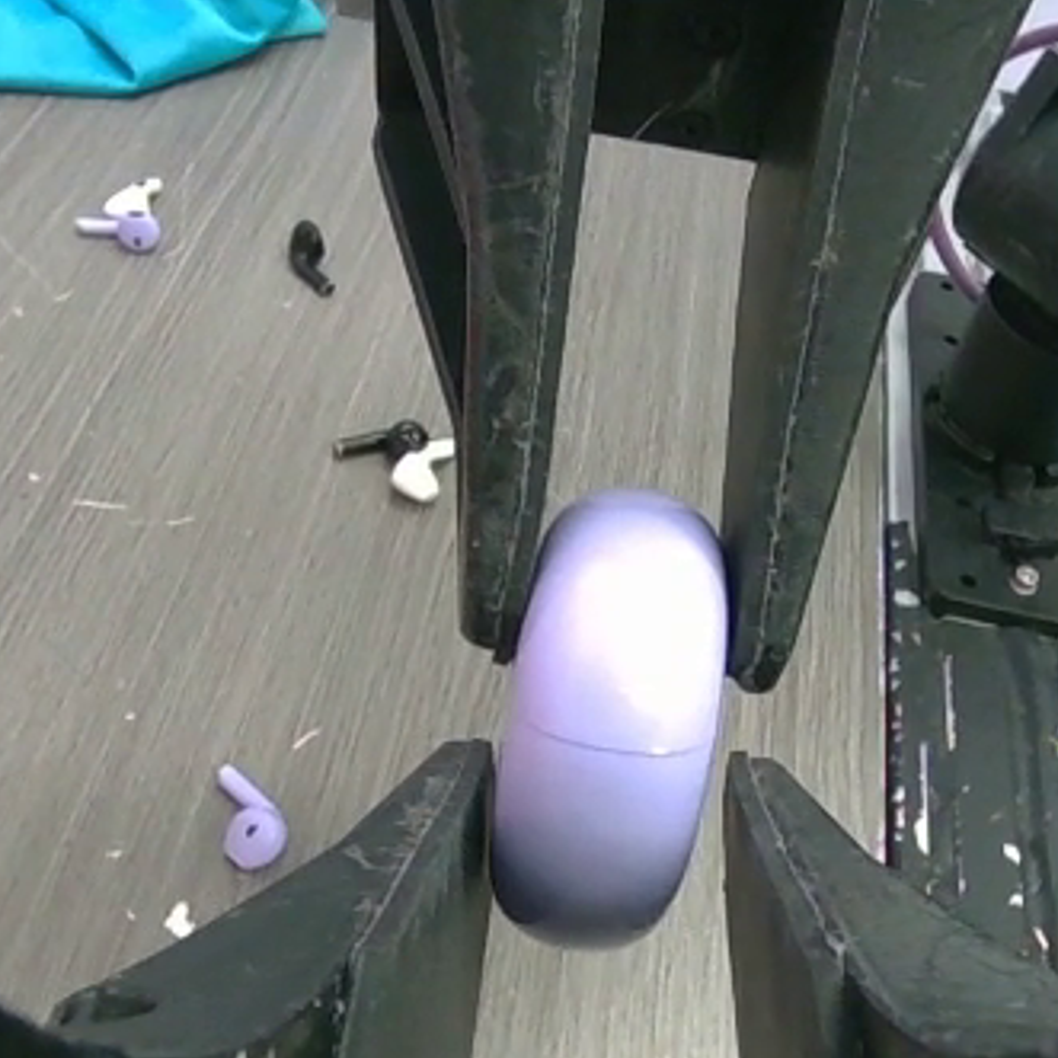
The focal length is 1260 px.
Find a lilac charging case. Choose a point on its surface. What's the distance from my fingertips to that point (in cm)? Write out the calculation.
Where the fingertips would meet: pixel (602, 772), depth ≈ 14.9 cm
Lilac charging case: pixel (608, 743), depth ≈ 11.1 cm
Ahead = object depth − fingertip depth = 11.1 − 14.9 = -3.8 cm
Right of the fingertips ≈ 0.1 cm
Down from the fingertips ≈ -0.7 cm
Straight-line distance = √(ahead² + right² + down²) = √((-3.8)² + 0.1² + (-0.7)²) = 3.9 cm
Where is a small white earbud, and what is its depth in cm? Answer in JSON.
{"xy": [417, 481], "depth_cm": 42.8}
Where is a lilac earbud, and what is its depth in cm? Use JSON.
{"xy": [254, 839], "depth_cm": 33.8}
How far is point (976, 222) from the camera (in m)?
0.421
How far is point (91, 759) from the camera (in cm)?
34.9
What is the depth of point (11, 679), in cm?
36.0
